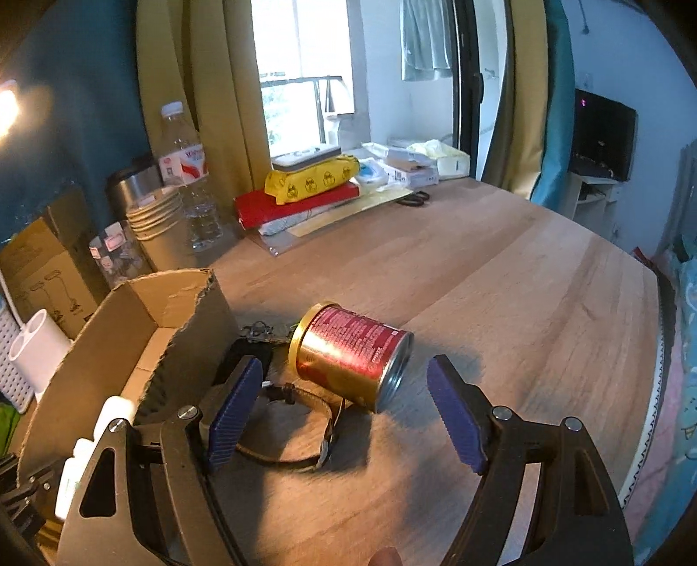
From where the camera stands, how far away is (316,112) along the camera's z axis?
6.239ft

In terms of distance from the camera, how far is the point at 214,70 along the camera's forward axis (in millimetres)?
261

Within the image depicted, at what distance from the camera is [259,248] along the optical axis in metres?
0.345

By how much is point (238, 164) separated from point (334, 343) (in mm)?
369

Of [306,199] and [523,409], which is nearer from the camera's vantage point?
[523,409]

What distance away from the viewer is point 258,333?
22.1 centimetres

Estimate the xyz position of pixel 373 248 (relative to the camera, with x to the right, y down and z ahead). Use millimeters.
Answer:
(29, -41, 317)

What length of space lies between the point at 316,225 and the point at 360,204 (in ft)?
0.262

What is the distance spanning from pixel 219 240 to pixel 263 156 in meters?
0.158

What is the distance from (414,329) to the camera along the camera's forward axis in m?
0.218

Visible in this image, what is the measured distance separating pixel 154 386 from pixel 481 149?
3.982 feet

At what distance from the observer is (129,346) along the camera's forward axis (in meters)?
0.194

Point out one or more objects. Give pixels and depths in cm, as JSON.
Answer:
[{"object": "red-and-gold can", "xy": [353, 356], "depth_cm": 14.2}]

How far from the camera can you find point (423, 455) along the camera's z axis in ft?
0.447

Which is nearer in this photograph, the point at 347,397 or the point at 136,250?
the point at 347,397

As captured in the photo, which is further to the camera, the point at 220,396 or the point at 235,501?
the point at 235,501

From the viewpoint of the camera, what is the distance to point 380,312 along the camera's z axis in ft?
0.776

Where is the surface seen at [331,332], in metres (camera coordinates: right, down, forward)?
(-0.010, 0.028, 0.153)
